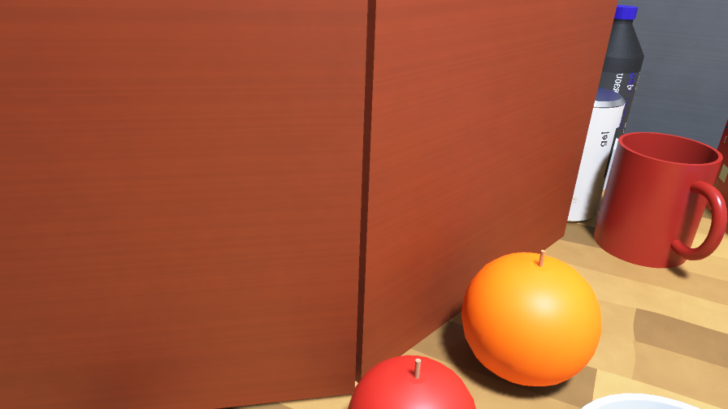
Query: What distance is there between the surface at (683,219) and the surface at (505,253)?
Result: about 15.3 centimetres
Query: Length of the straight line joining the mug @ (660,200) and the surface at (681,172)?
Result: about 2.7 centimetres
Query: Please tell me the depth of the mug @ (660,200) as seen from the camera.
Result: about 43.3 centimetres
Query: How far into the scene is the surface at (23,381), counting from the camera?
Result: about 27.4 centimetres
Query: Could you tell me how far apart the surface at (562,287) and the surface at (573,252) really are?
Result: about 19.0 centimetres
